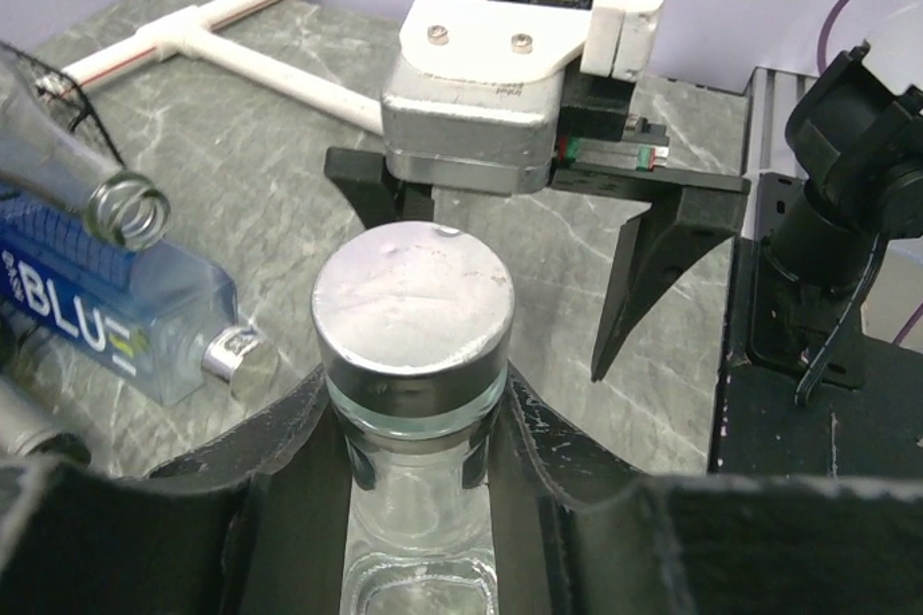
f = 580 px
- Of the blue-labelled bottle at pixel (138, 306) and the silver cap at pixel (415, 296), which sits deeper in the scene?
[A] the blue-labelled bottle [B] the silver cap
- [A]
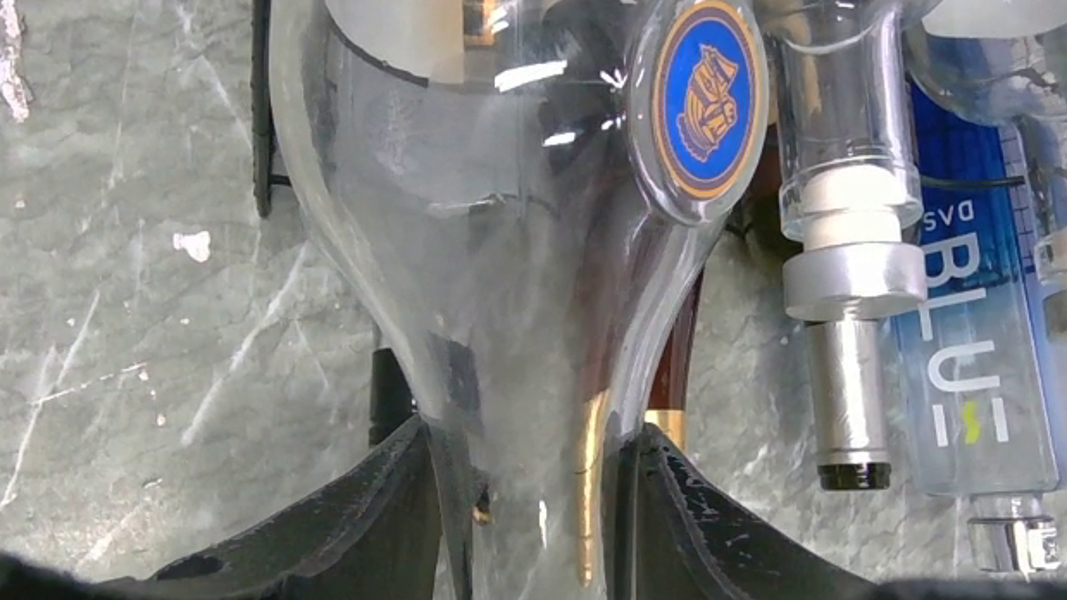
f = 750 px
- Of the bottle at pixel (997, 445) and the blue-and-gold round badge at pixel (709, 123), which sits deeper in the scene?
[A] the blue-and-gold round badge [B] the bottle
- [B]
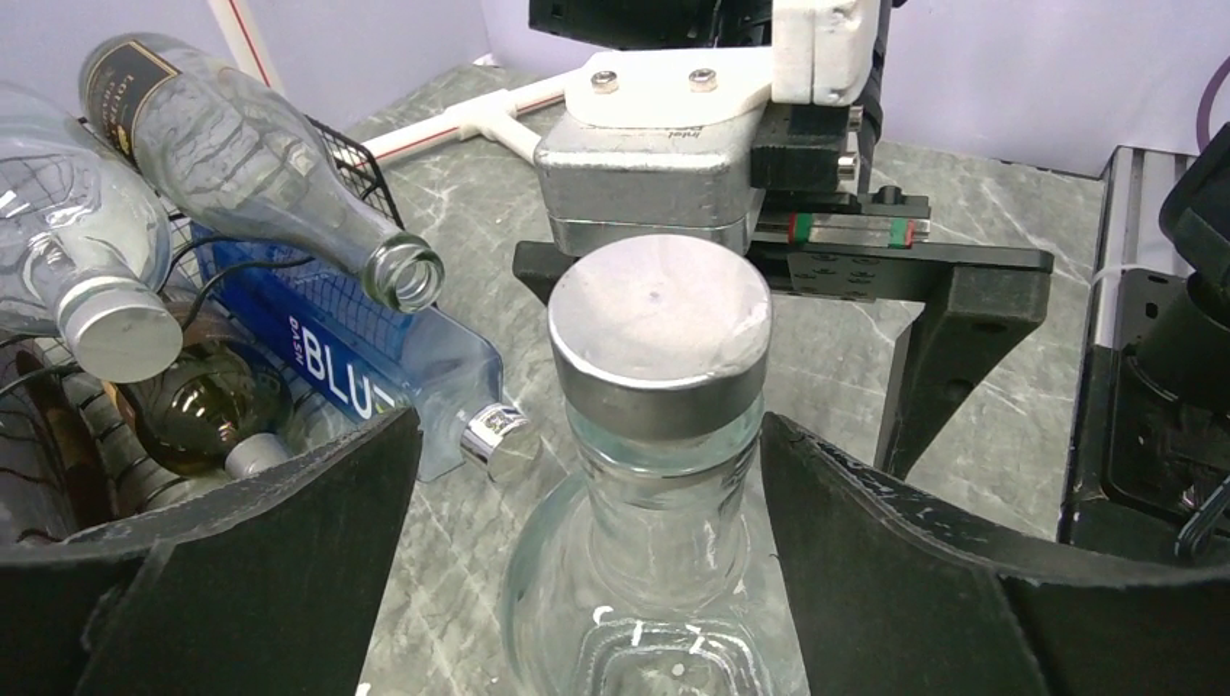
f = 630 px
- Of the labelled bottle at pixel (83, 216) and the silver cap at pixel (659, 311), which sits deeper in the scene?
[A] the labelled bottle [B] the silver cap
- [A]
